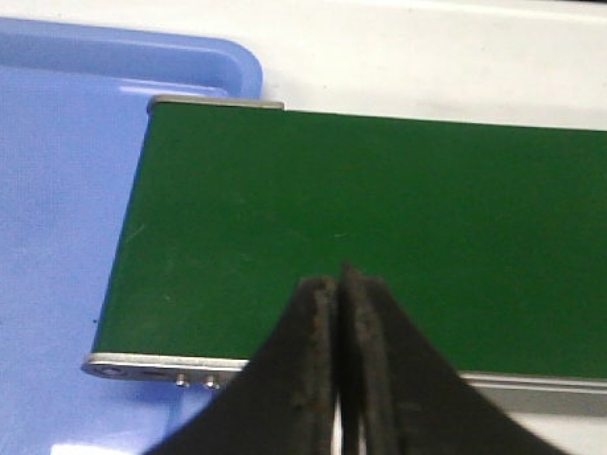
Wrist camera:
The surface at (352, 361) lies at roughly 0.103 meters from the camera.
Looking at the surface at (12, 381) and the surface at (150, 337), what sits nearer the lens is the surface at (150, 337).
Seen from the camera, of the surface at (585, 326) and the surface at (468, 4) the further one is the surface at (468, 4).
From where the picture was taken, the surface at (454, 45) is about 0.497 meters away.
The camera sees the surface at (187, 453) at a depth of 0.067 meters.
From the surface at (12, 381) to the surface at (585, 326) it is 0.301 meters.
Between the surface at (454, 45) and the surface at (352, 361), the distance is 0.441 meters.
